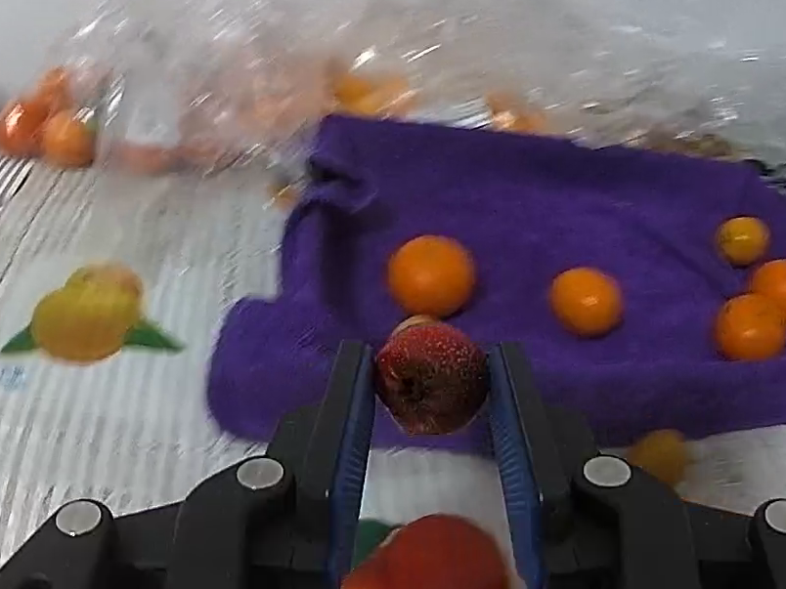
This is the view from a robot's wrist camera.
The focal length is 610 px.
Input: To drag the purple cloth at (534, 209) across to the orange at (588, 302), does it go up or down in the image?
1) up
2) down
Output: 2) down
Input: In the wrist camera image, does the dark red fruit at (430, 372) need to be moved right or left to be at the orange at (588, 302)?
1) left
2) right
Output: 2) right
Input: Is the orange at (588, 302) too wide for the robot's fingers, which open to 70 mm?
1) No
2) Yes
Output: 1) No
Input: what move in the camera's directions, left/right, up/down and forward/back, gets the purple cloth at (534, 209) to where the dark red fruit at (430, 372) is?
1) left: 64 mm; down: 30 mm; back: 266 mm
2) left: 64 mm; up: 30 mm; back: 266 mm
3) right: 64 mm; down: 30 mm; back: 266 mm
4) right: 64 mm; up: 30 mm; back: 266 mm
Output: 1) left: 64 mm; down: 30 mm; back: 266 mm
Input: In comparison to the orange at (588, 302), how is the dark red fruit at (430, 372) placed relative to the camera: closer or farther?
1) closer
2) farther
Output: 1) closer
